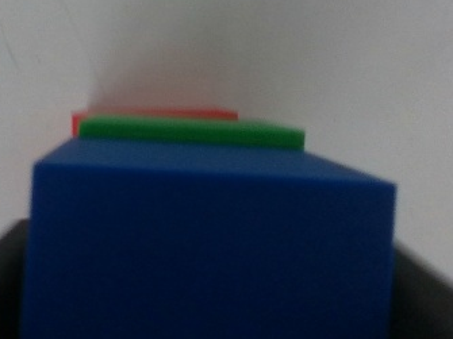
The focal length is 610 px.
In end-effector coordinates, the vertical delta from the gripper's pointing axis to the blue cube located at (208, 245) is 0.6 inches up.
